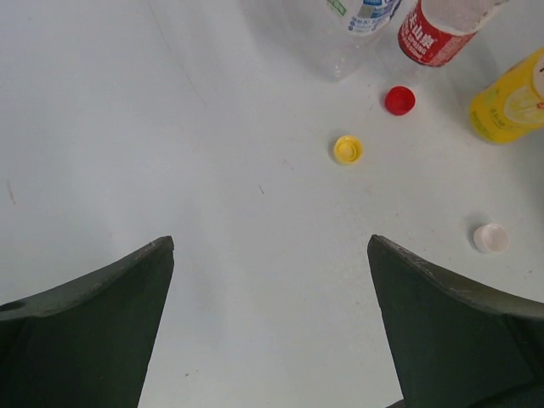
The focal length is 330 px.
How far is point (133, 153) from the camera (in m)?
0.333
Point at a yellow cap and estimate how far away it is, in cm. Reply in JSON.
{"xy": [348, 149], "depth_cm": 35.7}
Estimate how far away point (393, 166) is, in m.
0.362
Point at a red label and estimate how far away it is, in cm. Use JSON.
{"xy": [431, 47], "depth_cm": 31.9}
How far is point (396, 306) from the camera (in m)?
0.119
